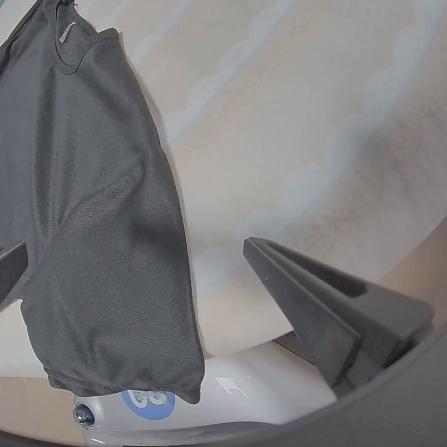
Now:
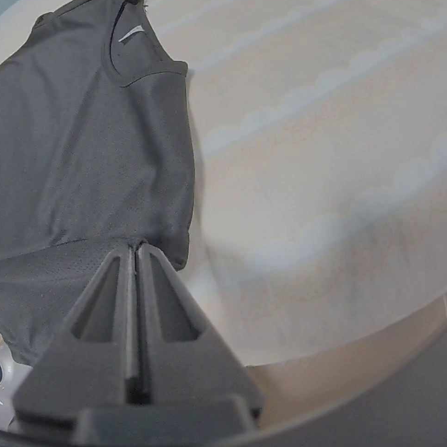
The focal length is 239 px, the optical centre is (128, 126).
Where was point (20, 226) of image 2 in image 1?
[44, 264]
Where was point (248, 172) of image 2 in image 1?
[245, 112]
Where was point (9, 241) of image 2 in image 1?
[40, 282]
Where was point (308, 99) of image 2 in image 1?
[274, 19]
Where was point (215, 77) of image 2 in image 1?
[177, 38]
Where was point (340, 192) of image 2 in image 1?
[347, 91]
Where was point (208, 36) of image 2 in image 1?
[154, 5]
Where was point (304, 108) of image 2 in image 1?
[275, 28]
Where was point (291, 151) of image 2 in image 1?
[280, 73]
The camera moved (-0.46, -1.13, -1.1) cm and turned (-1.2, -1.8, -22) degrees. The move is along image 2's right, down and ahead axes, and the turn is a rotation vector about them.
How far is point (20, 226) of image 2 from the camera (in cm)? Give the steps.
Match in image 1: (44, 264)
Lens distortion: too large to triangulate
Depth ≈ 18.1 cm
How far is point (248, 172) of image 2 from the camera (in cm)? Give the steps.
Match in image 1: (245, 112)
Lens distortion: too large to triangulate
Depth ≈ 12.6 cm
